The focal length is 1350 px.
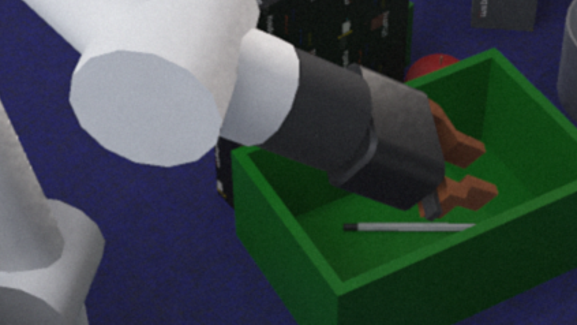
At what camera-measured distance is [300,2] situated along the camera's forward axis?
3.989ft

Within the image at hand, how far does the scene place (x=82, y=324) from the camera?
44.29 inches

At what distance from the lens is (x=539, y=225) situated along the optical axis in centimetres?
123.9

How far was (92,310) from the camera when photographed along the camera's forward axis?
1293 millimetres

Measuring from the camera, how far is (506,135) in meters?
1.393

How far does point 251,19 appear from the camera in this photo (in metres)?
0.783

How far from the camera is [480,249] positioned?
1.215 m

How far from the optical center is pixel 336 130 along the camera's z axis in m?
0.803

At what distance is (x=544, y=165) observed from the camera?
134.6 cm
